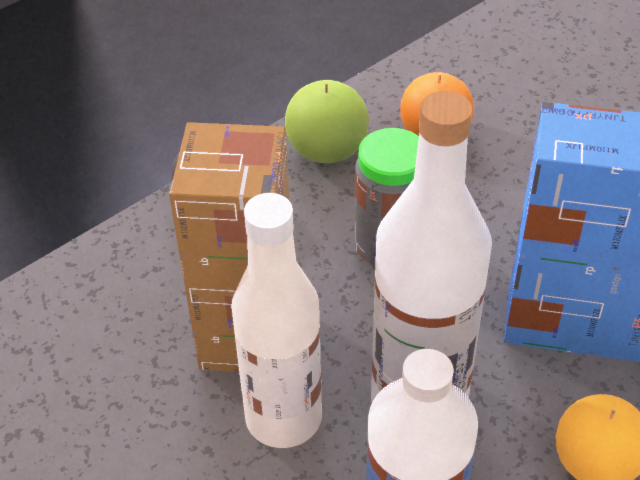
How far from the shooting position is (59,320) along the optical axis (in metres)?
0.914

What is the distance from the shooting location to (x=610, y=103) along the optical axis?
1086mm

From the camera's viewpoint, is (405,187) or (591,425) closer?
(591,425)

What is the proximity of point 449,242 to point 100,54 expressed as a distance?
2003 millimetres

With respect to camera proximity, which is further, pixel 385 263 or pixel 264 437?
pixel 264 437

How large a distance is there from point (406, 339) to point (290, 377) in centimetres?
8.6

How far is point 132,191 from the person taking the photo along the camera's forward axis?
224.1 cm

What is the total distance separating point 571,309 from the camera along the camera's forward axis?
33.22 inches

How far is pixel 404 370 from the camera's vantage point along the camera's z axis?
0.649m

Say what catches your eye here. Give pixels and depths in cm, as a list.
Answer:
- bottle (422, 424): 65.9 cm

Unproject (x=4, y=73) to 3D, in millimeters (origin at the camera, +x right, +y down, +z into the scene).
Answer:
(-725, -383, 2503)

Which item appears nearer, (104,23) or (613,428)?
(613,428)

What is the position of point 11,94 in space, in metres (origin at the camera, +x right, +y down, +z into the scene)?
(-0.695, -0.328, 2.453)

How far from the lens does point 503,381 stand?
34.09 inches

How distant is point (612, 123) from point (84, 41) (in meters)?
2.010

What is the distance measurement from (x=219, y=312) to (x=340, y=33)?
6.069 feet

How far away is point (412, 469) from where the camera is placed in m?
0.671

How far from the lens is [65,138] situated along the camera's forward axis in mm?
2352
